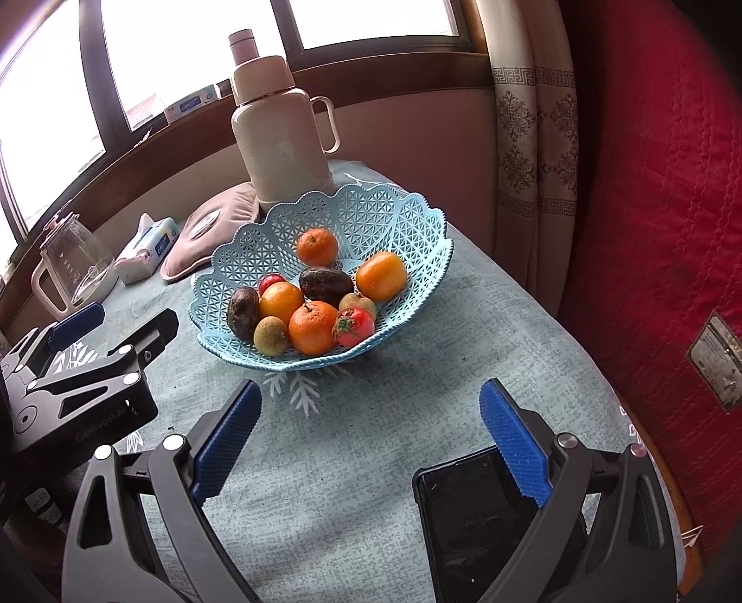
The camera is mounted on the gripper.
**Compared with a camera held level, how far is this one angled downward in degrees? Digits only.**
42

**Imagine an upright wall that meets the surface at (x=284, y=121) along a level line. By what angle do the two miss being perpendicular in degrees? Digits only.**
88

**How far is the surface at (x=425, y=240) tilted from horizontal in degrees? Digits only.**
51

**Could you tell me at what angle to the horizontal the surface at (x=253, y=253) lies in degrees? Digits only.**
55

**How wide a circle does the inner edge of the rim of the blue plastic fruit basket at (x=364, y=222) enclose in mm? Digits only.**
206

